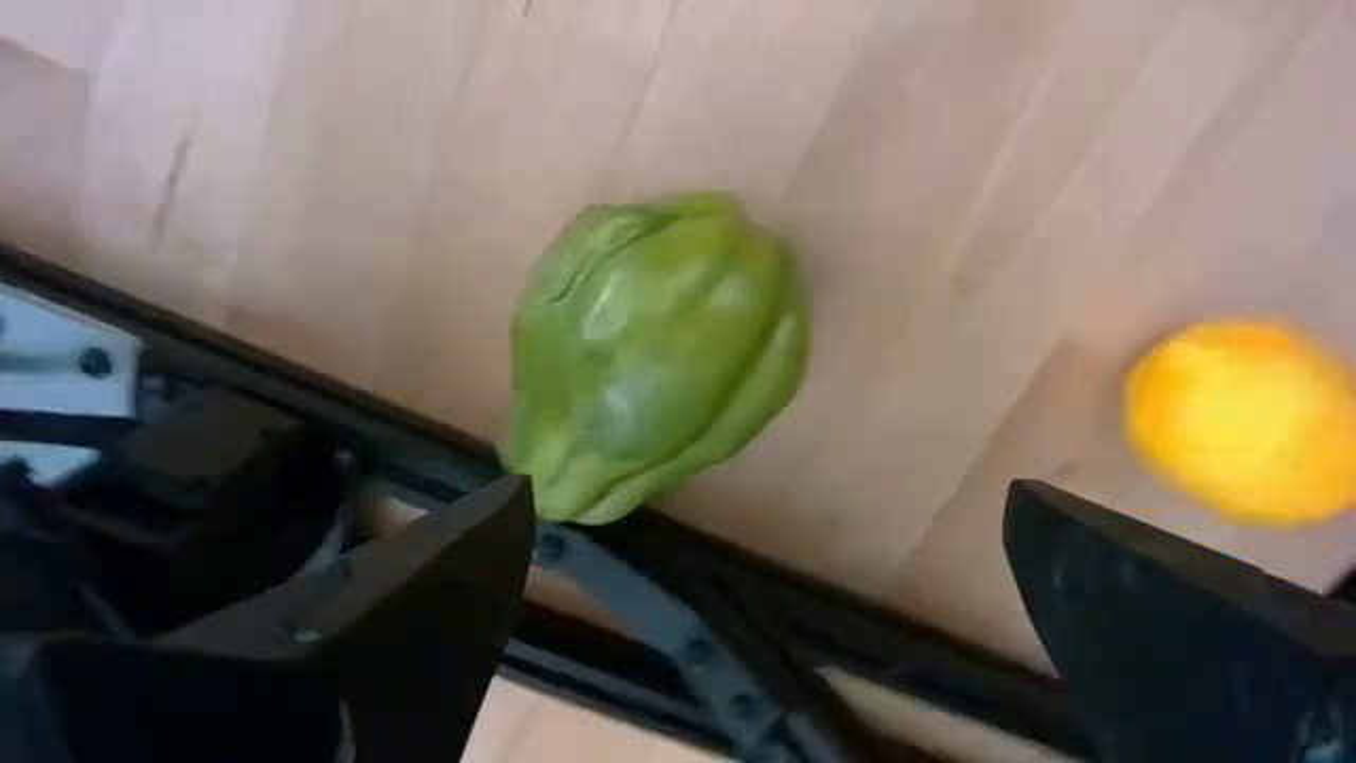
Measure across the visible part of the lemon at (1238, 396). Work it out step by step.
True size ~ 5.3 cm
Endpoints: (1238, 321), (1238, 522)
Size in pixels = 522 - 321 = 201 px
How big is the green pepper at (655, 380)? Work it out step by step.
True size ~ 7.6 cm
Endpoints: (655, 200), (655, 497)
Size in pixels = 497 - 200 = 297 px
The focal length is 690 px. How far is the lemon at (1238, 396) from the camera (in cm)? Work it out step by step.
Depth = focal length * true size / size in pixels = 690 * 5.3 / 201 = 18.2 cm
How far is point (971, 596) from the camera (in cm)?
24.6
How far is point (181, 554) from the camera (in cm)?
15.3
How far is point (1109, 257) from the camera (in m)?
0.199
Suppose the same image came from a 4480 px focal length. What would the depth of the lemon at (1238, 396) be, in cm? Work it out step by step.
Depth = focal length * true size / size in pixels = 4480 * 5.3 / 201 = 118.1 cm
